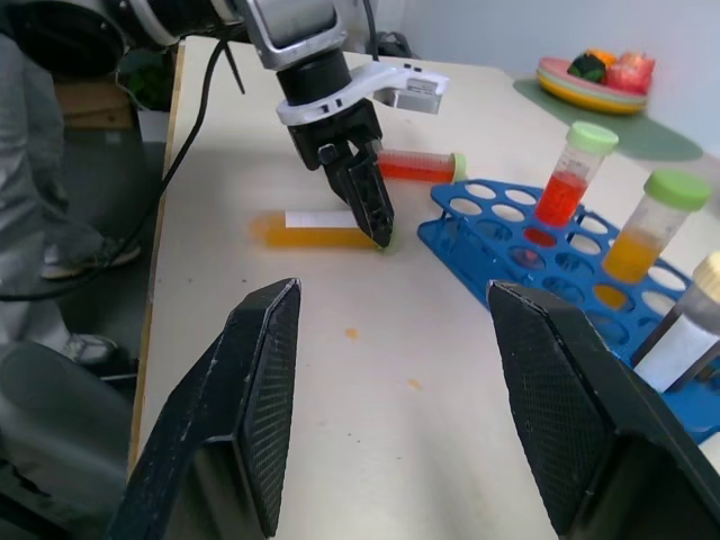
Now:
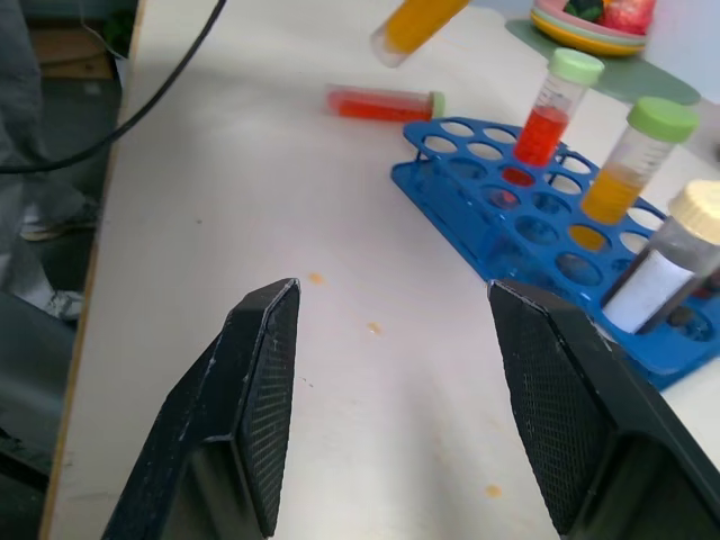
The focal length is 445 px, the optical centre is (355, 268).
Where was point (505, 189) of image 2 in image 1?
[530, 249]
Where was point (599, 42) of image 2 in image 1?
[603, 101]
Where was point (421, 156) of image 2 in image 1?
[446, 215]
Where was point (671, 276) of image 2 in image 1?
[698, 339]
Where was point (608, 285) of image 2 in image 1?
[636, 344]
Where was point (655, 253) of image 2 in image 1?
[682, 318]
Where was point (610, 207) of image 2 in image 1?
[631, 268]
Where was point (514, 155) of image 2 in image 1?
[536, 217]
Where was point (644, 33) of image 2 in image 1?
[645, 92]
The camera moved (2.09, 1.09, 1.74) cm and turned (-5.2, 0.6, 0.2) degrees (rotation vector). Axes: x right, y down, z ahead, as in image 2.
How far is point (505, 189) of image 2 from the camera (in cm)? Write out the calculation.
Match in image 1: (530, 249)
Lens distortion: small
With the camera's turn undone = (530, 249) rotated by (5.2, -0.6, -0.2) degrees = (526, 208)
Shift in x = 526 - 505 = 21 px
Pixels from centre = 526 - 355 = 171 px
Depth = (focal length * move right - pixels from centre * move ahead) / shift = (445 * 2.09 - 171 * 1.74) / 21 = (930.05 - 297.54) / 21 = 632.51 / 21 = 30.1 cm
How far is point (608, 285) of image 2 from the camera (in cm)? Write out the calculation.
Match in image 1: (636, 344)
Lens distortion: small
With the camera's turn undone = (636, 344) rotated by (5.2, -0.6, -0.2) degrees = (627, 302)
Shift in x = 627 - 608 = 19 px
Pixels from centre = 627 - 355 = 272 px
Depth = (focal length * move right - pixels from centre * move ahead) / shift = (445 * 2.09 - 272 * 1.74) / 19 = (930.05 - 473.28) / 19 = 456.77 / 19 = 24.0 cm
